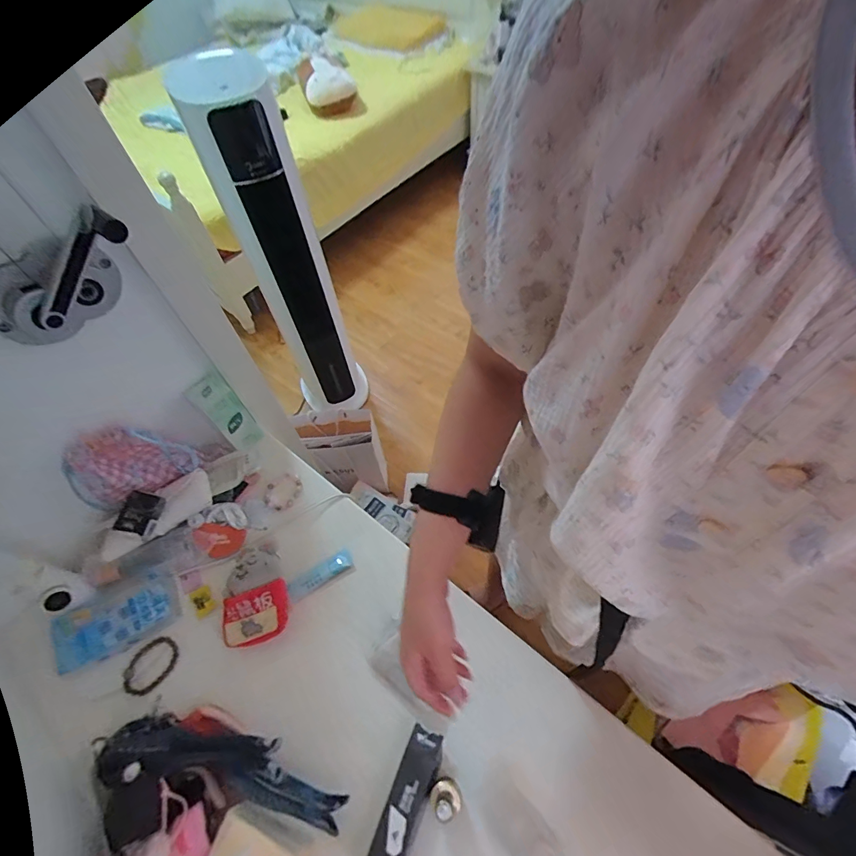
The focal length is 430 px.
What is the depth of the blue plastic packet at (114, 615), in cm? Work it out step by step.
Edge pixels: (52, 646), (177, 592)
Actual size: about 19.2 cm
Apparent size = sqrt((177 - 52)^2 + (646 - 592)^2) = 136 px
Depth = focal length * actual size / apparent size = 430 * 19.2 / 136 = 60.7 cm
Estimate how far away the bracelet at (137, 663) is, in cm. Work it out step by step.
Edge pixels: (124, 692), (175, 641)
Actual size: about 9.9 cm
Apparent size = sqrt((175 - 124)^2 + (692 - 641)^2) = 72 px
Depth = focal length * actual size / apparent size = 430 * 9.9 / 72 = 59.1 cm
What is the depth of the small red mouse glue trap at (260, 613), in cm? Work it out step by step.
Edge pixels: (282, 578), (227, 647)
Actual size: about 12.0 cm
Apparent size = sqrt((282 - 227)^2 + (647 - 578)^2) = 88 px
Depth = focal length * actual size / apparent size = 430 * 12.0 / 88 = 58.6 cm
